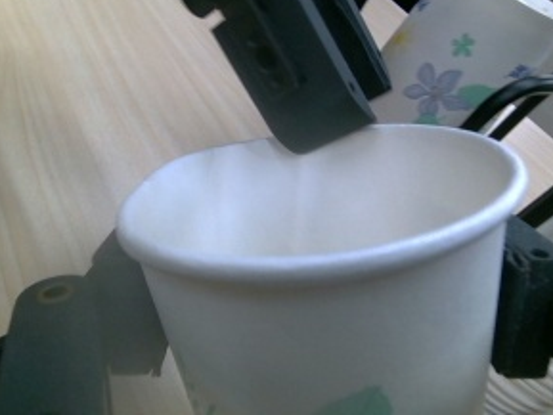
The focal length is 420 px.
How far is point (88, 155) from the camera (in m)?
0.21
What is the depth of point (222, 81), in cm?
30.3
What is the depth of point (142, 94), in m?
0.26
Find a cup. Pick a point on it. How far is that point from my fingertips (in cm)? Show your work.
Where the fingertips would meet: pixel (305, 209), depth ≈ 11.2 cm
Cup: pixel (379, 218), depth ≈ 8.6 cm
Ahead = object depth − fingertip depth = 8.6 − 11.2 = -2.6 cm
Right of the fingertips ≈ 1.3 cm
Down from the fingertips ≈ 0.0 cm
Distance = √(ahead² + right² + down²) = √((-2.6)² + 1.3² + 0.0²) = 2.9 cm
